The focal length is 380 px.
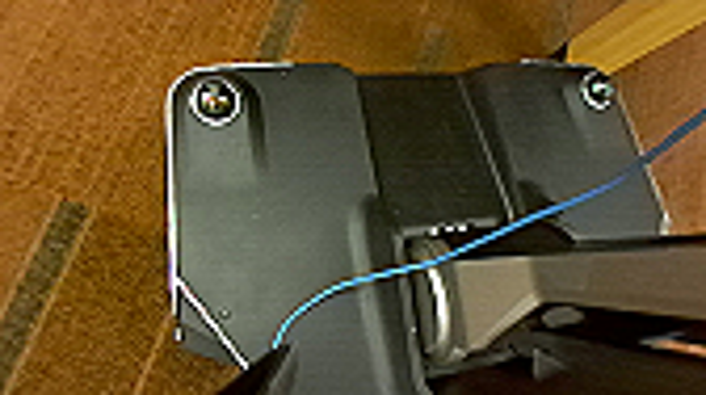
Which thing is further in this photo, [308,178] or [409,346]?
[308,178]

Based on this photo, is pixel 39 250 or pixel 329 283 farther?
pixel 39 250

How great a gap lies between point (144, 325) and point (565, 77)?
776mm

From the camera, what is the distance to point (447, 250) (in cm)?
39.5

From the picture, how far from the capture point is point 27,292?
0.61 metres

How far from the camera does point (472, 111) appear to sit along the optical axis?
53.3 centimetres

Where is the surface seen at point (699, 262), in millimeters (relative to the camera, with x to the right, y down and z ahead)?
(163, 30, 179)

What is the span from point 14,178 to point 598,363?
2.674ft

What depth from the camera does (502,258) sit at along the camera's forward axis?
299mm

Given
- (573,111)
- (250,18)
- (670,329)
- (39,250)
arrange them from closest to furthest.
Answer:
(670,329) → (573,111) → (39,250) → (250,18)

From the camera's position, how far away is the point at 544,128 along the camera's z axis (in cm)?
52.9

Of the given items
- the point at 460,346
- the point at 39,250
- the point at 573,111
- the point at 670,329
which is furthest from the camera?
the point at 39,250

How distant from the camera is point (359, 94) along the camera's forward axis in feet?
1.53

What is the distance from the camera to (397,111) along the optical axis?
500 millimetres

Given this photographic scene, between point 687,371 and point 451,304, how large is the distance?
0.18 m

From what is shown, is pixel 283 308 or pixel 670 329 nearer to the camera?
pixel 670 329

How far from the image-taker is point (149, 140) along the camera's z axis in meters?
0.68

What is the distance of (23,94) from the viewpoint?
0.65m

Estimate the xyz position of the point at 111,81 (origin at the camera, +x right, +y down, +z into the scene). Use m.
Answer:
(-0.430, -0.207, 0.678)

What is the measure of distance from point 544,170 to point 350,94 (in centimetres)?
27.7

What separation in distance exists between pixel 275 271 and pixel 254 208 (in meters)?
0.07

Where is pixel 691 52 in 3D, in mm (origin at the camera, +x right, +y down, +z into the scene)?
(892, -384, 1002)

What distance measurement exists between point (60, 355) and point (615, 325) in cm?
75.5
